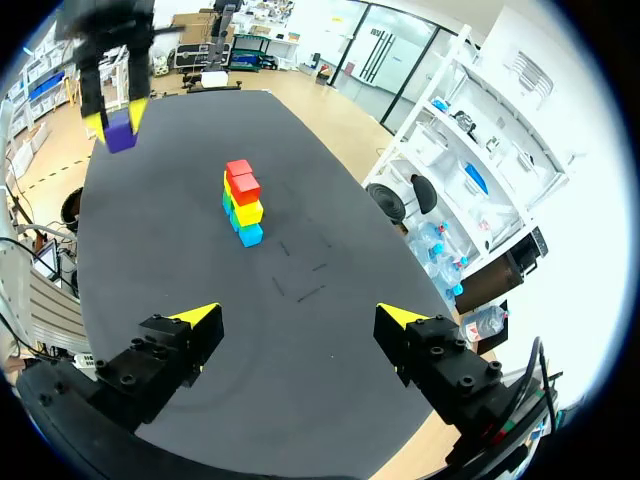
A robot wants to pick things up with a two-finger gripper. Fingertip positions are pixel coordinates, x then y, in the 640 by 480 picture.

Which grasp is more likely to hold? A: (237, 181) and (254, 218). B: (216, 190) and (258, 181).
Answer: B

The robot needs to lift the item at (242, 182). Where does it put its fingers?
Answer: [[221, 201], [260, 184]]

